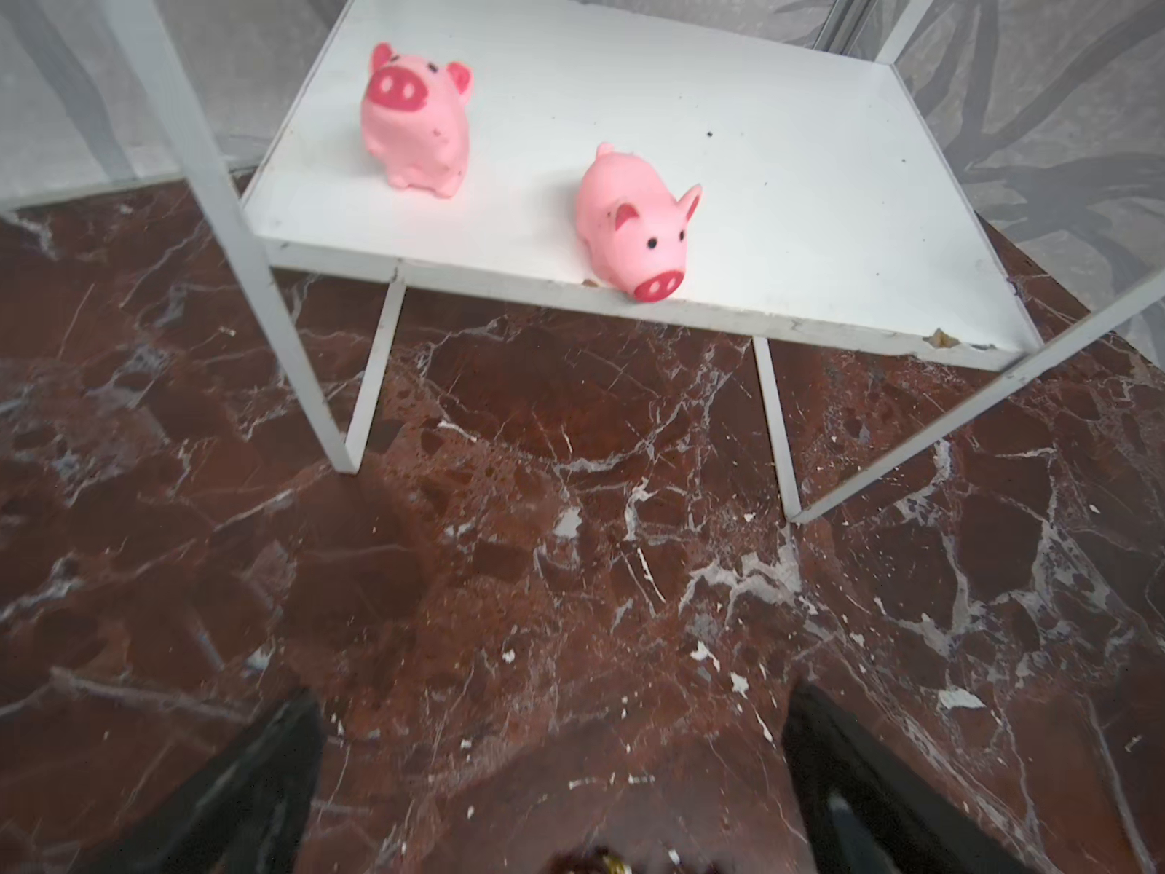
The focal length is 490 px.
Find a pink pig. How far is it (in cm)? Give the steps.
Location: (412, 104)
Endpoints: (404, 188), (428, 63)
Size in pixels = √((428 − 404)² + (188 − 63)²) = 127 px
Actual size ≈ 3.8 cm
Depth = focal length × actual size / size in pixels = 490 × 3.8 / 127 = 14.7 cm
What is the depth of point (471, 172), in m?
0.185
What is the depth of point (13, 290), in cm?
32.3
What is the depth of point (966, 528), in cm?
33.8
